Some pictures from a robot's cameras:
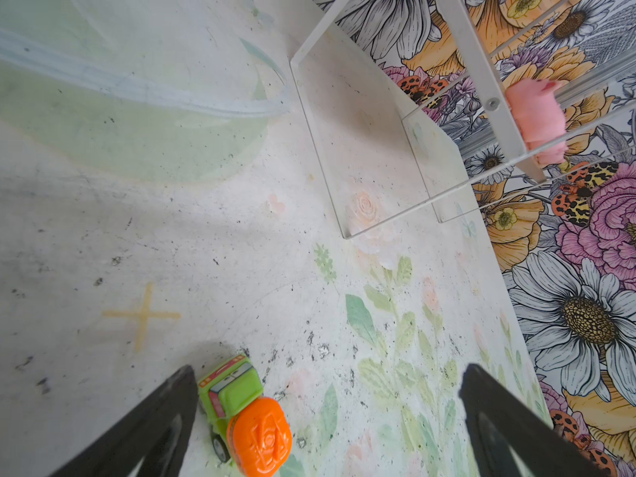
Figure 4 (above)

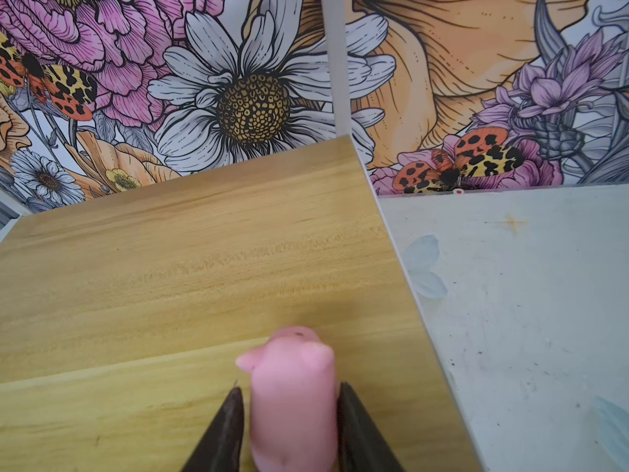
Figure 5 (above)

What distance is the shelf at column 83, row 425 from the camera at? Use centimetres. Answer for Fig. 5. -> 10.2 centimeters
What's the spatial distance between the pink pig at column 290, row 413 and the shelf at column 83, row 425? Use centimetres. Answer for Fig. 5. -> 10.0 centimeters
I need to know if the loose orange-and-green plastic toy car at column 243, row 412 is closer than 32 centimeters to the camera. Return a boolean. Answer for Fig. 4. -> True
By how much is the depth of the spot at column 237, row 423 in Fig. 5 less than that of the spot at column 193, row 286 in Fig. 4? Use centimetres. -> 8.9 centimeters
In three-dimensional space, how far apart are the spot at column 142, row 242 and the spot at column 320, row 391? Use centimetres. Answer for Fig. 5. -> 15.2 centimeters
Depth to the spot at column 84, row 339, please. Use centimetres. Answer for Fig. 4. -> 12.5 centimeters
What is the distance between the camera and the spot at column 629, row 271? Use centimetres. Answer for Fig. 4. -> 57.2 centimeters
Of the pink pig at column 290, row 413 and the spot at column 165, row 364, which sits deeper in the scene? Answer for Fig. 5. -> The spot at column 165, row 364
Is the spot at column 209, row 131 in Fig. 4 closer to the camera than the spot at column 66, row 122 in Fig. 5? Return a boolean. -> True
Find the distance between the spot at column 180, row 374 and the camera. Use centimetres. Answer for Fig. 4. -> 8.8 centimeters
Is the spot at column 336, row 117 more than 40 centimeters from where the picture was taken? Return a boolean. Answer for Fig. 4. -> False
